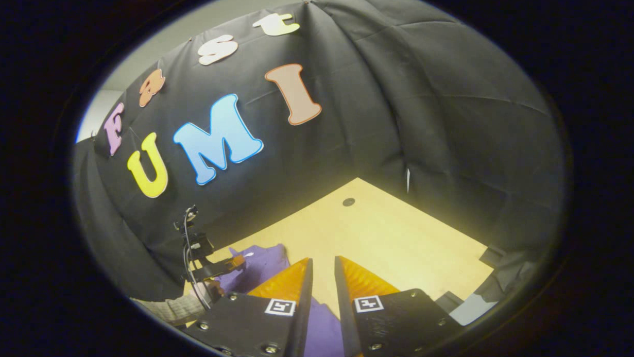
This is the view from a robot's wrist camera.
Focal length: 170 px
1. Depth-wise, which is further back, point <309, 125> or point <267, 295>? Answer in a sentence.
Of the pair point <309, 125> and point <267, 295>, the one farther out is point <309, 125>.
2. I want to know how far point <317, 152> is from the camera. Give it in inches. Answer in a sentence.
The picture puts point <317, 152> at a depth of 28.8 in.
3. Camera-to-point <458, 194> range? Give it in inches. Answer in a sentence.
Point <458, 194> sits 19.3 in from the camera.
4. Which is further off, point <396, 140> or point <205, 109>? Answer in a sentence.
Comparing point <396, 140> with point <205, 109>, the object at greater depth is point <396, 140>.
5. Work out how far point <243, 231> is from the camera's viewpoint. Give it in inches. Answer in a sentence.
Seen from the camera, point <243, 231> lies at a depth of 28.6 in.
